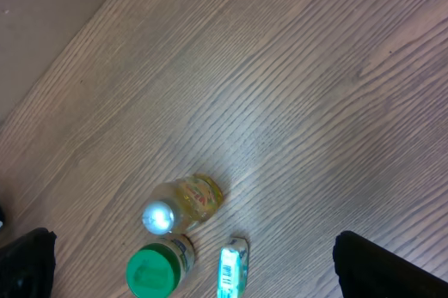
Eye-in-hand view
Is the green packet located at the right of the gripper, in this picture? -> yes
The green packet: does the gripper go up or down in its camera picture to point straight at it? -> down
distance camera the green packet -> 0.344 metres
